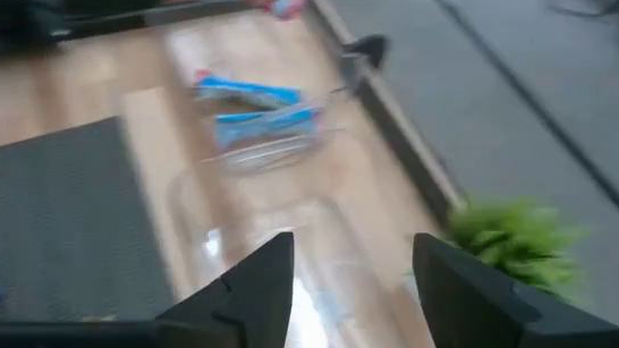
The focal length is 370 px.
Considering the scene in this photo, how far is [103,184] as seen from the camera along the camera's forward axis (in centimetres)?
37.6

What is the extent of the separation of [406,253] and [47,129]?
0.404 m

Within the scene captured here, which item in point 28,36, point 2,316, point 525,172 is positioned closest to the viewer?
point 2,316

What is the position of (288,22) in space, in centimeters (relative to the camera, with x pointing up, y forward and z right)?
(21.8, 53.6, -3.0)

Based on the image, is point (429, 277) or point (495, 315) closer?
point (495, 315)

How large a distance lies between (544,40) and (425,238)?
2666 millimetres

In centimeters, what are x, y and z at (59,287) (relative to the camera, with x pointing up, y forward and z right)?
(-9.9, 32.3, -21.9)

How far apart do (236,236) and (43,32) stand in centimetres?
32.8

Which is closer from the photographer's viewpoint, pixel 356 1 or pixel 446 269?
pixel 446 269

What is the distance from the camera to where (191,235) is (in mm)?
363

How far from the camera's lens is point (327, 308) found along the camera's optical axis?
0.347 m

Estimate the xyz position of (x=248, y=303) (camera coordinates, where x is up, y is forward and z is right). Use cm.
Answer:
(-2.3, 6.4, -1.1)

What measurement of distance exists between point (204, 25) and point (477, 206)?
0.419 m

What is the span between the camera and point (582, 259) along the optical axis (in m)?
1.451

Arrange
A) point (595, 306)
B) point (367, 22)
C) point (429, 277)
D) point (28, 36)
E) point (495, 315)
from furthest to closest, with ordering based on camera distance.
point (367, 22), point (595, 306), point (28, 36), point (429, 277), point (495, 315)

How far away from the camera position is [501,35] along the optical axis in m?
2.159

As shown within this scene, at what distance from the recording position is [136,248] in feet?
1.143

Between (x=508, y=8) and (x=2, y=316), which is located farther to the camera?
(x=508, y=8)

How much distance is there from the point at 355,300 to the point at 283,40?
14.09 inches

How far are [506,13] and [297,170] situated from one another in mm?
2459

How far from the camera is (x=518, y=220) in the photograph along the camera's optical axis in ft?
0.883

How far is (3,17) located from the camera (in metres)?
0.416

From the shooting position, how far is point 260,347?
68 mm
